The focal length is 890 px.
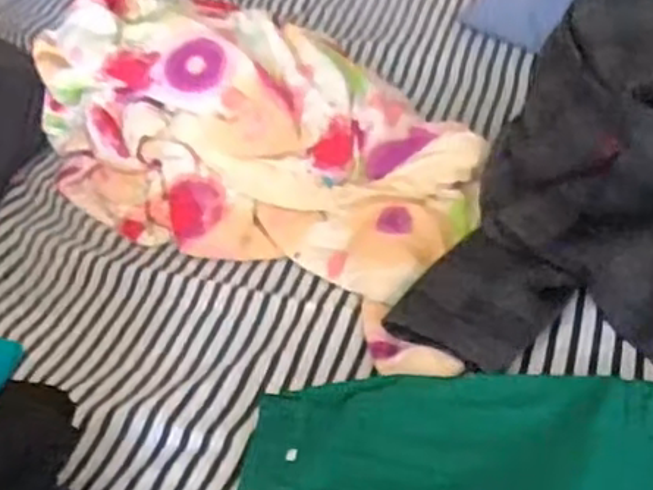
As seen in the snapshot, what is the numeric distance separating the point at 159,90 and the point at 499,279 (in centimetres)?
45.8

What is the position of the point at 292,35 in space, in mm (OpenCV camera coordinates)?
(-42, -256, 1105)

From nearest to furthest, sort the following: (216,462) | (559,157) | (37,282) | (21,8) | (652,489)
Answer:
(652,489), (216,462), (559,157), (37,282), (21,8)

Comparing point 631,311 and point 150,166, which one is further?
point 150,166

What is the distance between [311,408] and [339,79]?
1.498 feet

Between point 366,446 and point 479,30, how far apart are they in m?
0.776

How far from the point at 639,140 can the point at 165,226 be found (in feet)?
1.711

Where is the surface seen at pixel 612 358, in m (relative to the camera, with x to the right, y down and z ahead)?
(0.254, 0.102, 0.801)

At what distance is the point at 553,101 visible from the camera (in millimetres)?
872

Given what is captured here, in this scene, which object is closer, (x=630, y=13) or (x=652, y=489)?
(x=652, y=489)

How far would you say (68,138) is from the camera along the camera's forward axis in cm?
118.3

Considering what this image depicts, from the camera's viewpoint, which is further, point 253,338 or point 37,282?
point 37,282

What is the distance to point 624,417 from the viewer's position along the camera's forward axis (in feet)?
2.344

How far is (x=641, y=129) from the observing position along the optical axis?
2.588 ft

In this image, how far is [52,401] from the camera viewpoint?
69.0cm

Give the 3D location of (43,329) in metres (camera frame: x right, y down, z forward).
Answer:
(-0.294, 0.088, 0.915)

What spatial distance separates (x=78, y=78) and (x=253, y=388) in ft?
1.554

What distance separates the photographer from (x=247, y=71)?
3.396 feet

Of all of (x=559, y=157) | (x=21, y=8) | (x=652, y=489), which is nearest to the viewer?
(x=652, y=489)

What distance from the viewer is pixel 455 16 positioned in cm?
134.7

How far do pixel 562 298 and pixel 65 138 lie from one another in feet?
2.241

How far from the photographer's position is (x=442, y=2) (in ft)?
4.551

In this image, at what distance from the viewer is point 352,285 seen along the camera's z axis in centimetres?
92.5
